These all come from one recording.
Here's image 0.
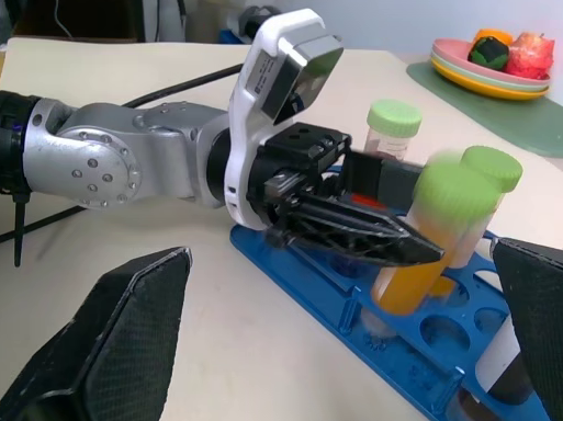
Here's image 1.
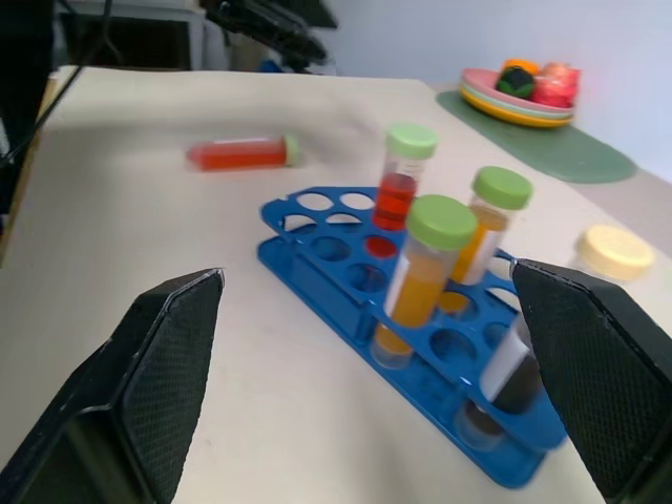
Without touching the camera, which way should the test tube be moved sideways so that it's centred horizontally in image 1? left
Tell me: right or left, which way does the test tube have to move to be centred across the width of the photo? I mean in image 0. left
